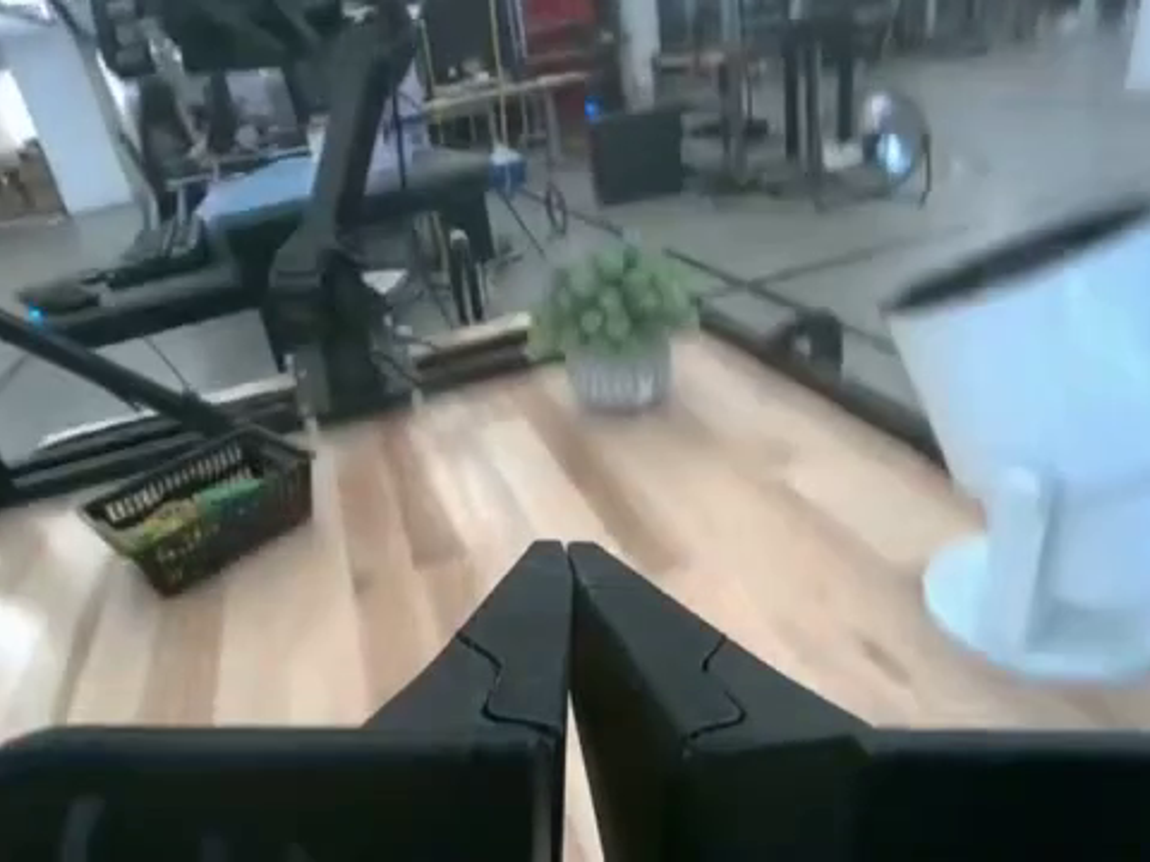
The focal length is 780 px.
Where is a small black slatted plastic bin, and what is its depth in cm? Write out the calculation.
Location: (226, 499)
Edges: (121, 552), (311, 460)
Size in pixels = √((311 - 121)² + (552 - 460)²) = 211 px
True size ≈ 14.6 cm
Distance = focal length · true size / size in pixels = 780 · 14.6 / 211 = 54.0 cm
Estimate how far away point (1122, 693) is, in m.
0.349
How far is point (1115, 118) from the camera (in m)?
3.562
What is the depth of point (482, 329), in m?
0.942
